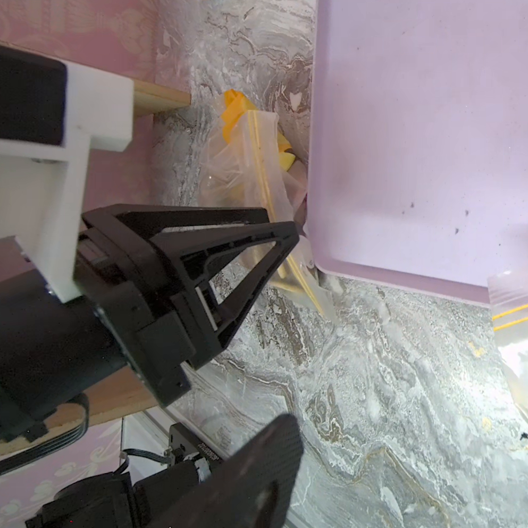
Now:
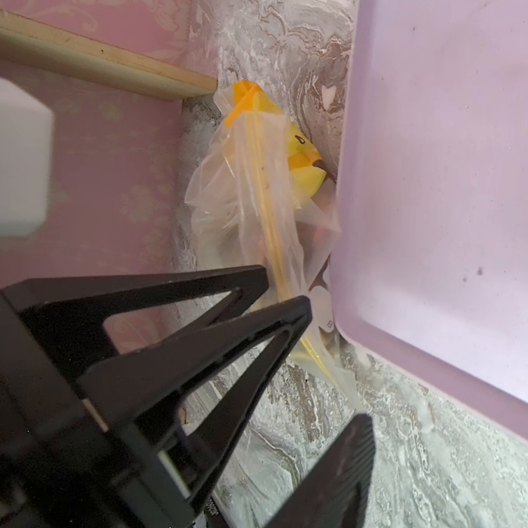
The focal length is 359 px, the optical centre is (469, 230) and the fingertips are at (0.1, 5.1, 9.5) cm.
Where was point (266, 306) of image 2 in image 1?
[264, 224]
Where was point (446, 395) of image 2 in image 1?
[396, 288]
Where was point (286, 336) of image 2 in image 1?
[278, 248]
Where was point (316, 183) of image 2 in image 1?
[289, 163]
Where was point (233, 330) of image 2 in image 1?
[241, 230]
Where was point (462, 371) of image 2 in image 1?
[405, 272]
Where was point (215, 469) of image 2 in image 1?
[232, 322]
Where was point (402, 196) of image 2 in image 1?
[358, 163]
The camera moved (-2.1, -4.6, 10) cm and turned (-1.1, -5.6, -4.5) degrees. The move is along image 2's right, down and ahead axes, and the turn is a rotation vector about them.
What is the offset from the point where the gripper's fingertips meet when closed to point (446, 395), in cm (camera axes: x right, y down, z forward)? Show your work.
Match in image 1: (396, 288)
Lens distortion: small
With the camera's turn undone = (396, 288) rotated by (1.1, 5.6, 4.5) degrees = (428, 276)
Disparity in y = 276 - 395 = -119 px
Pixels from centre = 276 - 230 = 46 px
Depth = (focal length · move down - pixels from centre · move ahead) / disparity = (359 · (-4.6) - 46 · 10) / (-119) = (-1651.4 - 460) / (-119) = -2111.4 / (-119) = 17.7 cm
Right of the camera ≈ -1.1 cm
Down from the camera ≈ 7.6 cm
Offset = (right, down, depth) - fingertips = (-1.1, 7.6, 17.7) - (0.1, 5.1, 9.5) = (-1.2, 2.5, 8.2) cm
Is that point where the fingertips would close? no
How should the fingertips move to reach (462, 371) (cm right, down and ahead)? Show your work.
Match in image 1: (405, 272)
Lens distortion: small
With the camera's turn undone = (405, 272) rotated by (1.1, 5.6, 4.5) degrees = (438, 261)
Disparity in y = 261 - 371 = -110 px
Pixels from centre = 261 - 230 = 31 px
Depth = (focal length · move down - pixels from centre · move ahead) / disparity = (359 · (-4.6) - 31 · 10) / (-110) = (-1651.4 - 310) / (-110) = -1961.4 / (-110) = 17.8 cm
Right of the camera ≈ -0.3 cm
Down from the camera ≈ 6.6 cm
Offset = (right, down, depth) - fingertips = (-0.3, 6.6, 17.8) - (0.1, 5.1, 9.5) = (-0.4, 1.5, 8.3) cm
Is that point where the fingertips would close? no
